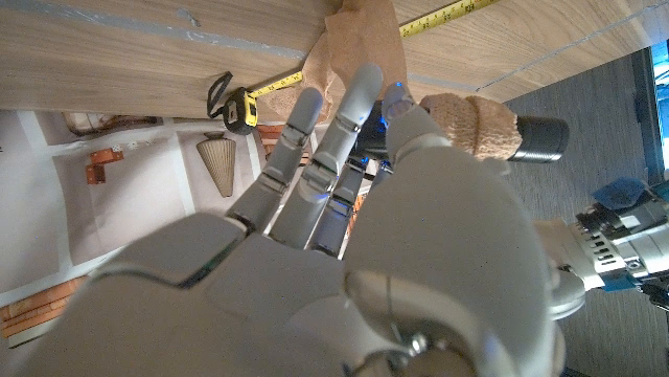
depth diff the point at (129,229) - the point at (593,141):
-93.9 cm
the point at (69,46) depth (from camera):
26.6 cm
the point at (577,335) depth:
151.4 cm
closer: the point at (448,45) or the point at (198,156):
the point at (448,45)
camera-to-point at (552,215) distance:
155.9 cm
